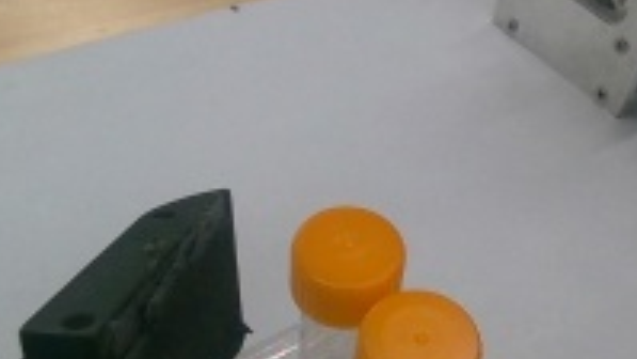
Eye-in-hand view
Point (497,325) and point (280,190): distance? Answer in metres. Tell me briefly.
Straight-line distance, point (497,325) to point (280,190): 0.108 m.
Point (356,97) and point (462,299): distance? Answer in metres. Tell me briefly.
Straight-line distance, point (356,97) to point (462,299): 0.128 m.
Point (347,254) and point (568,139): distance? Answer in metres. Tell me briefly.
Straight-line distance, point (347,254) to point (568,139): 0.246 m.
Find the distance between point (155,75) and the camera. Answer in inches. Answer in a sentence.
The distance from the camera to point (155,75) is 13.9 in.
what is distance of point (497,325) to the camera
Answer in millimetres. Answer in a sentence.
The camera sees point (497,325) at a depth of 255 mm.
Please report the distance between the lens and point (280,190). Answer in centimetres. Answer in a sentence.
Point (280,190) lies at roughly 30.2 cm from the camera.
